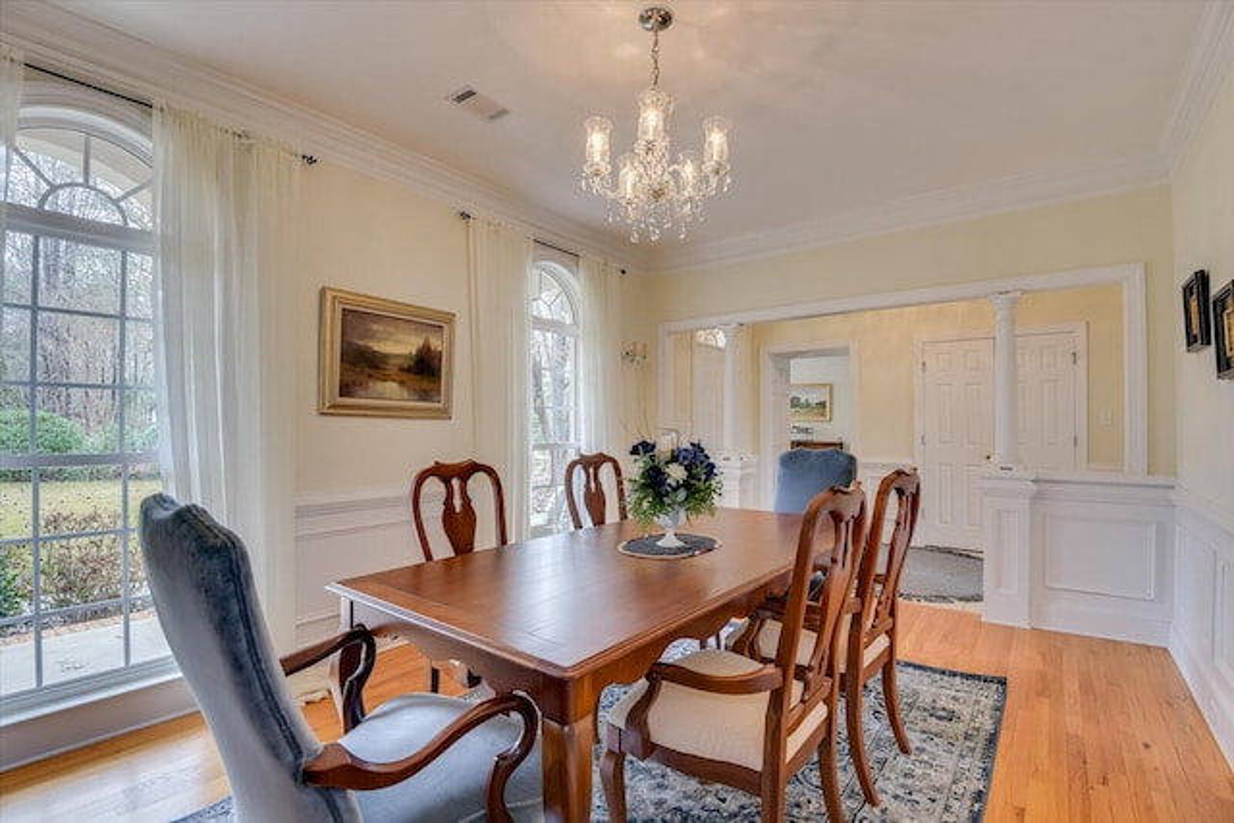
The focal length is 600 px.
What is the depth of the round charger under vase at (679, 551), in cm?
229.1
